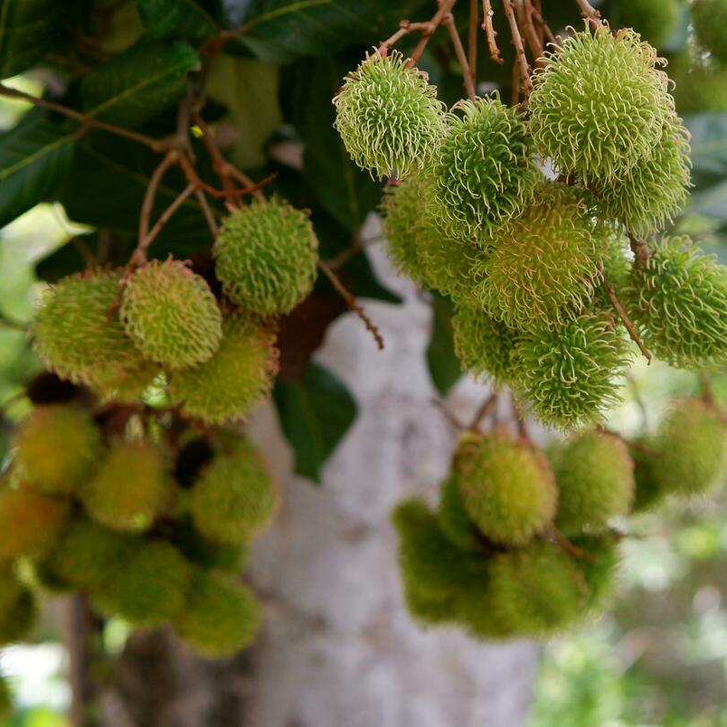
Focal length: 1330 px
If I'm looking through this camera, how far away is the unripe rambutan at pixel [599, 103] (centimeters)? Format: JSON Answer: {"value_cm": 37.2}
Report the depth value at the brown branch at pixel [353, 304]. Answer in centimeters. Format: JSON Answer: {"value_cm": 47.1}
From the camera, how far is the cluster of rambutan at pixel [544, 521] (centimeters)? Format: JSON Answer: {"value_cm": 48.7}
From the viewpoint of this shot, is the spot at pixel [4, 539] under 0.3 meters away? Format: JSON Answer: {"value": false}
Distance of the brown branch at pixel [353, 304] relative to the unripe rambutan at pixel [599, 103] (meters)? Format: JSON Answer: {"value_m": 0.139}
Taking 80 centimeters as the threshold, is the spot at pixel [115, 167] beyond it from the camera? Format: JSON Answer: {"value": false}
